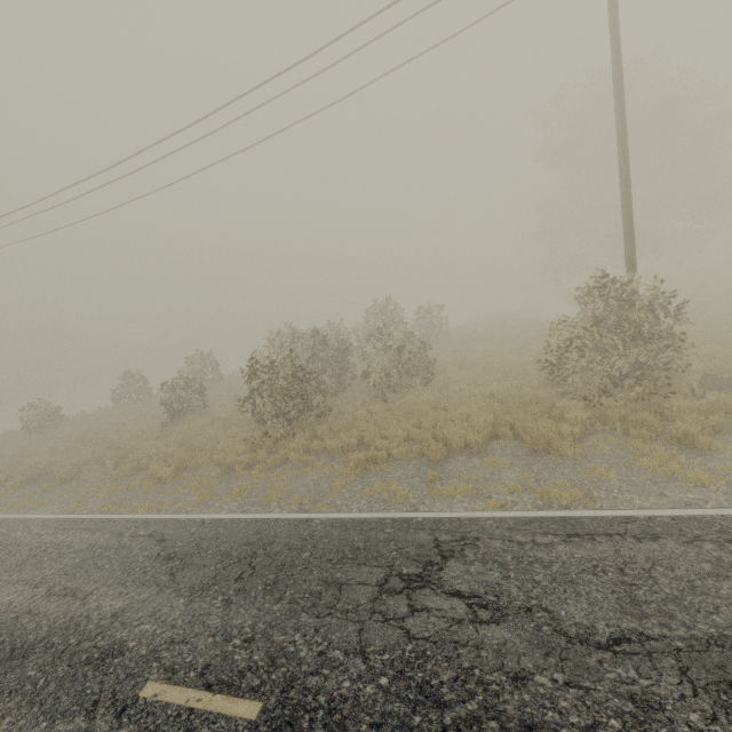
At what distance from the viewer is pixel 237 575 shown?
6.40m

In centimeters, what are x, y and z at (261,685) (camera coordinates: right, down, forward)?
(-126, 385, 441)

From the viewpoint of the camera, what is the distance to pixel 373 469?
9500 millimetres

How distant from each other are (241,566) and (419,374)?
10.7 m

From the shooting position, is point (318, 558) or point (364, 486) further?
point (364, 486)

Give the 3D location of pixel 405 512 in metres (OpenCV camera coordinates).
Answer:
(0.78, 2.91, 7.25)

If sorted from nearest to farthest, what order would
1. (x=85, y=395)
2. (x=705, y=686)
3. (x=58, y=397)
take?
(x=705, y=686)
(x=85, y=395)
(x=58, y=397)

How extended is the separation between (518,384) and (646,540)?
26.2ft

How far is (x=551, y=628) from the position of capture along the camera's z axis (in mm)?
4332

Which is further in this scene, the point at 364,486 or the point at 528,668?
the point at 364,486

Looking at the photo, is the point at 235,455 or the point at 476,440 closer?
the point at 476,440

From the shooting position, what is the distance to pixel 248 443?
489 inches

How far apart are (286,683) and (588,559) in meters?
4.31

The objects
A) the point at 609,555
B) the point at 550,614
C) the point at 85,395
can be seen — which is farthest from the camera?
the point at 85,395

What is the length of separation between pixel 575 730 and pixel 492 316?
3053 centimetres

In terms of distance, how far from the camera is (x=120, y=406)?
24.9 meters

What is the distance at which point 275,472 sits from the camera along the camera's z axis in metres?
10.3

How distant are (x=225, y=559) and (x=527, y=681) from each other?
5.34 meters

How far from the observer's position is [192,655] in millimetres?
5012

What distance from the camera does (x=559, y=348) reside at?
1015 centimetres

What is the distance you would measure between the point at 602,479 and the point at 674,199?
29392 mm
